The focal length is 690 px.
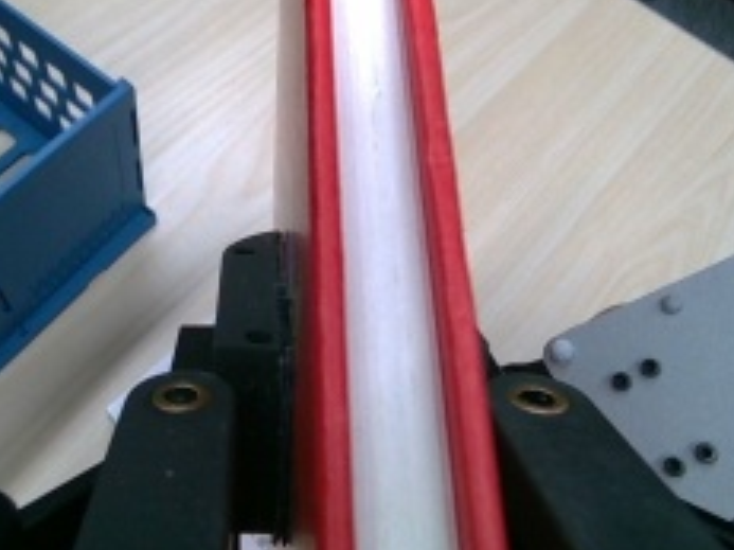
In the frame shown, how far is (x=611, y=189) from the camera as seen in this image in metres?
0.40

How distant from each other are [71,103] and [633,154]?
1.009 feet

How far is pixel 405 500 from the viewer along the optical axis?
6.4cm

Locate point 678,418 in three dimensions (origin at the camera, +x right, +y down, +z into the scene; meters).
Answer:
(0.069, 0.032, 0.168)

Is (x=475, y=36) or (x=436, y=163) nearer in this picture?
(x=436, y=163)

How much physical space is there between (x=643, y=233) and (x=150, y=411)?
0.36 meters

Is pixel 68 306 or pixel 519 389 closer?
pixel 519 389

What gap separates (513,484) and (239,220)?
0.29m

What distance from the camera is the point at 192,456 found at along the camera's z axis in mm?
66

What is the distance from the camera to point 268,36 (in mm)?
400

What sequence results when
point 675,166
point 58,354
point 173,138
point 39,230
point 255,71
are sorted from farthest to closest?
1. point 675,166
2. point 255,71
3. point 173,138
4. point 58,354
5. point 39,230

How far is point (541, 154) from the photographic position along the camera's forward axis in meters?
0.40

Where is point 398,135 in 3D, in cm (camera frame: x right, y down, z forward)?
(0.3, -1.6, 7.9)

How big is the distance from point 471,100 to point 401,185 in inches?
13.80

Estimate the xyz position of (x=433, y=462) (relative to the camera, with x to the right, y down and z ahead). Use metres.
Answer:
(0.006, 0.017, 0.066)

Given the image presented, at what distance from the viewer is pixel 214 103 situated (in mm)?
371

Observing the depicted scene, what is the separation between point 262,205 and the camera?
1.148ft

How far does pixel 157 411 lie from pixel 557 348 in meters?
0.13

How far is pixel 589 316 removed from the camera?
363 mm

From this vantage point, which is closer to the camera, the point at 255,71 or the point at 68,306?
the point at 68,306

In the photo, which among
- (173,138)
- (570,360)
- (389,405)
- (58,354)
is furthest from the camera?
(173,138)

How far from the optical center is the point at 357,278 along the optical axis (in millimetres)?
71

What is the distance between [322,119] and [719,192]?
1.298 ft
